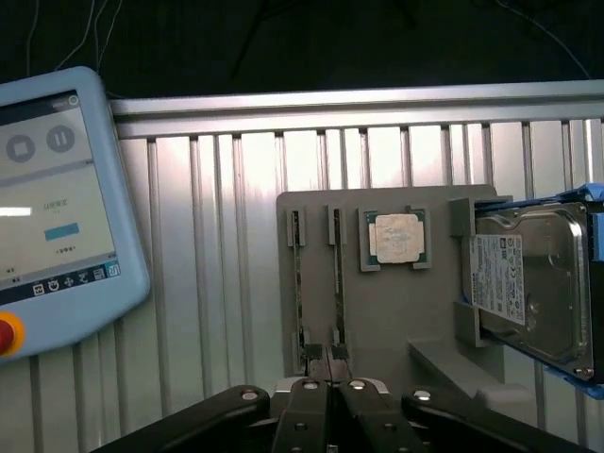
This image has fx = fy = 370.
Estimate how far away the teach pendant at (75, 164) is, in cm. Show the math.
Actual size ≈ 23.1 cm
Edge pixels: (75, 68), (75, 342)
Size in pixels = 342 − 68 = 274 px
Depth = focal length × actual size ÷ size in pixels = 370 × 23.1 ÷ 274 = 31.2 cm
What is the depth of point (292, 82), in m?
1.148
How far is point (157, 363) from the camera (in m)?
0.342
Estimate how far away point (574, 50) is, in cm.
121.4
